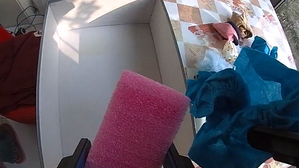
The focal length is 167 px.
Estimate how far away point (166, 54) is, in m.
0.27
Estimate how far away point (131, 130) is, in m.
0.10
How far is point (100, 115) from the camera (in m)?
0.30
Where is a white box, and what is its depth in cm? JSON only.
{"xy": [102, 67], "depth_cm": 31.6}
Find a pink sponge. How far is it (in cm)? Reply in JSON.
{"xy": [137, 134], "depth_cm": 9.9}
